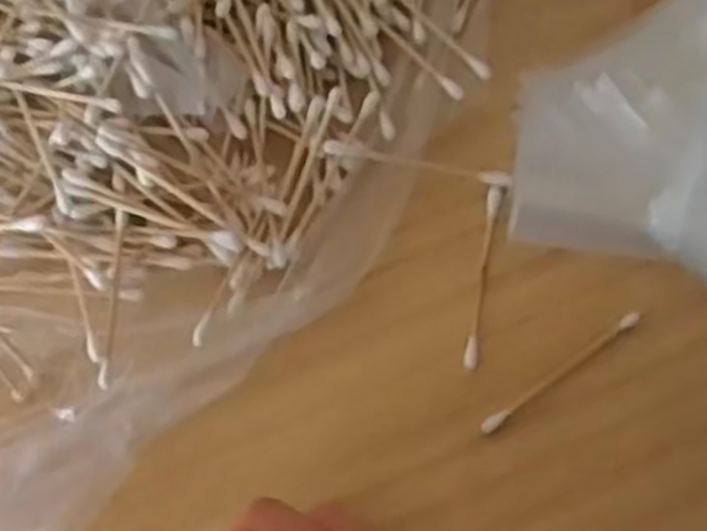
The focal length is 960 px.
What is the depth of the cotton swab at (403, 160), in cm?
36.7
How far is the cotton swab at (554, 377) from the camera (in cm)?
34.8
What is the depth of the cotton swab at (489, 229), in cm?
35.8
